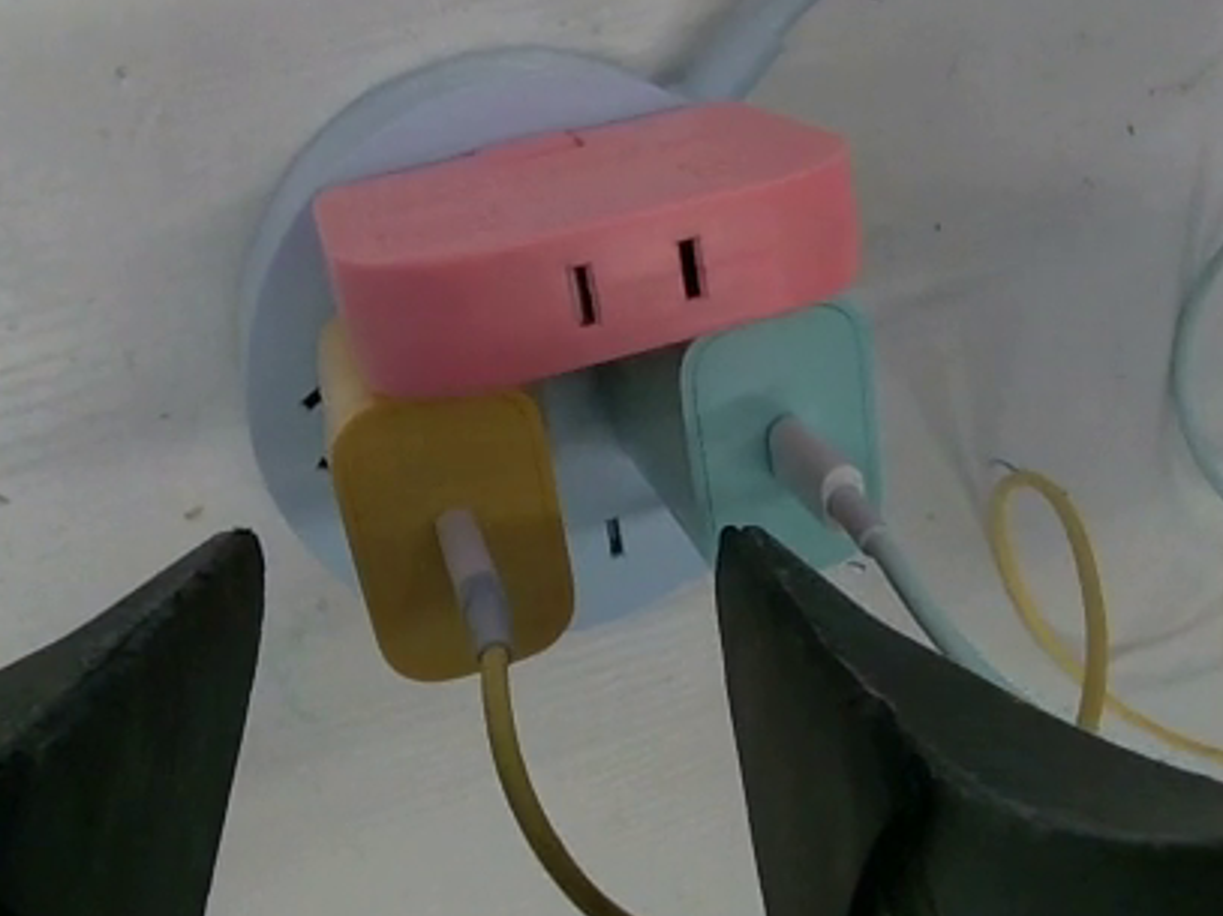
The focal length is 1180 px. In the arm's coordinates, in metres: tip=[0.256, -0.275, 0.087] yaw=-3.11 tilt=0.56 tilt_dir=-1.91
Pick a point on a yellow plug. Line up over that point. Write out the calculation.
Yellow plug: pixel (413, 461)
Spot straight below the gripper: (492, 545)
Offset right in the picture ≈ -0.010 m
Offset up in the picture ≈ 0.010 m
Picture right, in the arm's axes = (cos(yaw), sin(yaw)) = (cos(-3.11), sin(-3.11)) = (-1.000, -0.032)
Picture up, in the arm's axes = (-sin(yaw), cos(yaw)) = (0.032, -1.000)
Move = offset right · picture right + offset up · picture up = -0.010 · (-1.000, -0.032) + 0.010 · (0.032, -1.000) = (0.010, -0.010) m
New position = tip + move = (0.256, -0.275) + (0.010, -0.010) = (0.266, -0.285) m
Length of the move = √(0.010² + (-0.010)²) = 0.014 m
Lined up before moving (within 0.02 m)? 0.014 < 0.02, so yes
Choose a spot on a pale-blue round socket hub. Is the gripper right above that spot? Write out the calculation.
Pale-blue round socket hub: pixel (482, 100)
Spot straight below the gripper: (492, 545)
Offset right in the picture ≈ 0.009 m
Offset up in the picture ≈ 0.049 m
Picture right, in the arm's axes = (cos(yaw), sin(yaw)) = (cos(-3.11), sin(-3.11)) = (-1.000, -0.032)
Picture up, in the arm's axes = (-sin(yaw), cos(yaw)) = (0.032, -1.000)
Move = offset right · picture right + offset up · picture up = 0.009 · (-1.000, -0.032) + 0.049 · (0.032, -1.000) = (-0.007, -0.049) m
New position = tip + move = (0.256, -0.275) + (-0.007, -0.049) = (0.249, -0.324) m
Length of the move = √((-0.007)² + (-0.049)²) = 0.049 m
Lined up (within 0.02 m)? 0.049 ≥ 0.02, so no
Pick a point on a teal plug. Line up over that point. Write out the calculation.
Teal plug: pixel (695, 409)
Spot straight below the gripper: (492, 545)
Offset right in the picture ≈ 0.028 m
Offset up in the picture ≈ 0.014 m
Picture right, in the arm's axes = (cos(yaw), sin(yaw)) = (cos(-3.11), sin(-3.11)) = (-1.000, -0.032)
Picture up, in the arm's axes = (-sin(yaw), cos(yaw)) = (0.032, -1.000)
Move = offset right · picture right + offset up · picture up = 0.028 · (-1.000, -0.032) + 0.014 · (0.032, -1.000) = (-0.028, -0.015) m
New position = tip + move = (0.256, -0.275) + (-0.028, -0.015) = (0.228, -0.290) m
Length of the move = √((-0.028)² + (-0.015)²) = 0.032 m
Lined up before moving (within 0.02 m)? 0.032 ≥ 0.02, so no
